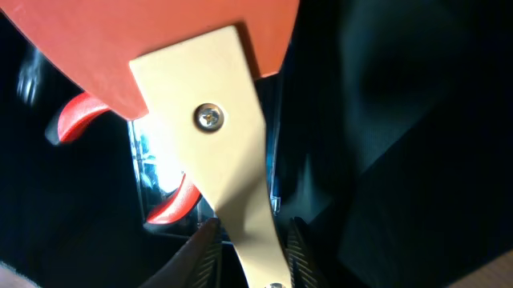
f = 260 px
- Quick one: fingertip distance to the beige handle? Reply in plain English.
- Distance is 6.1 centimetres.
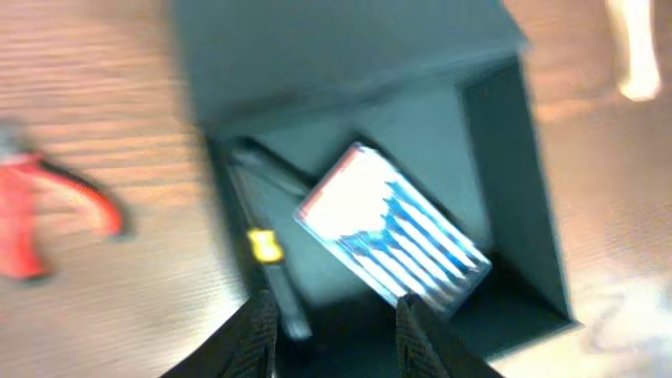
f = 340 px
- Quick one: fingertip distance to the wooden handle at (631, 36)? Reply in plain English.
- Distance is 39.1 centimetres.
